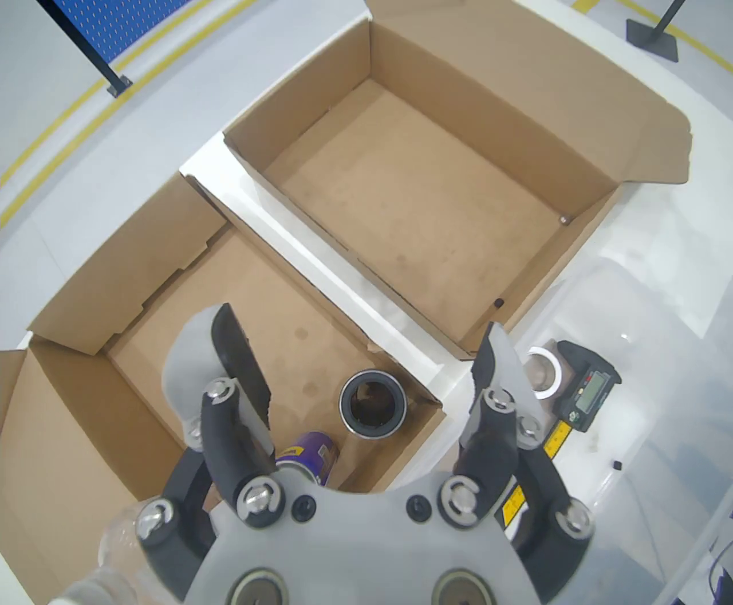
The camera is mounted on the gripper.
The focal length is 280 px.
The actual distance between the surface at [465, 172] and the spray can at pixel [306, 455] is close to 32.9cm.
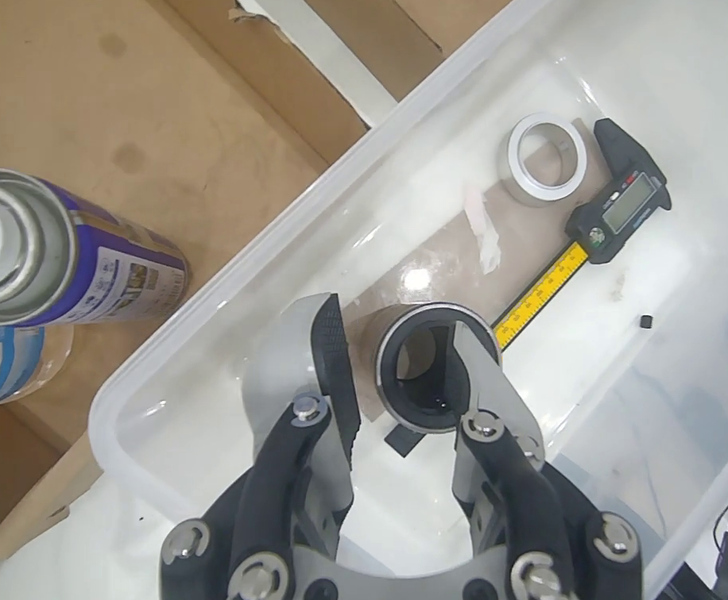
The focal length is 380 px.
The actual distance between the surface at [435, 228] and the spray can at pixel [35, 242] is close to 17.0cm.
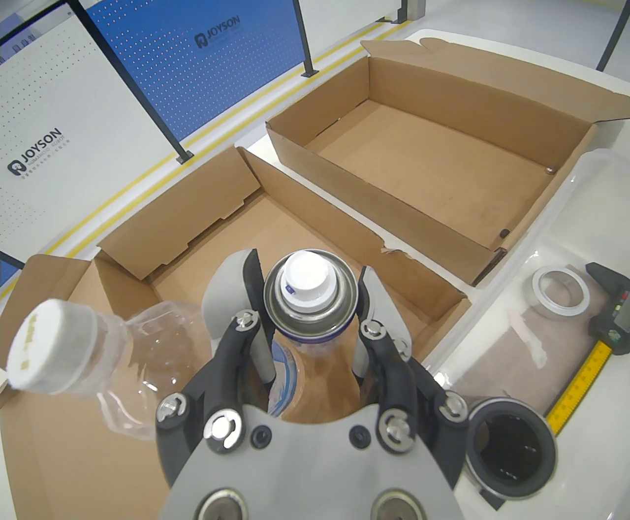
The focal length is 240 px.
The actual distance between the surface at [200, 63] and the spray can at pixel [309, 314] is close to 235.1cm.
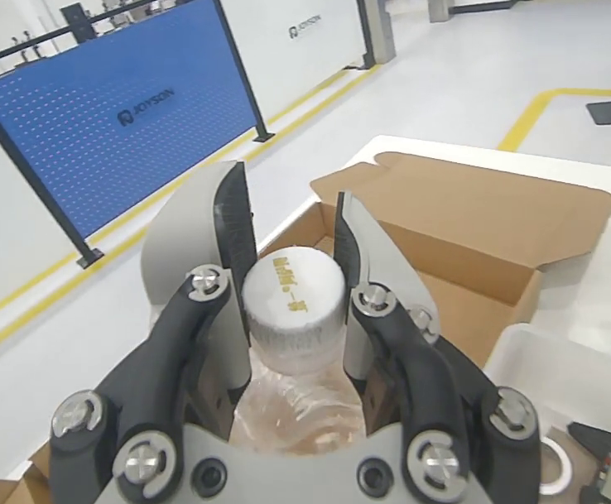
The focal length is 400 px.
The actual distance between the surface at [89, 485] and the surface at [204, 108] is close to 269.4cm.
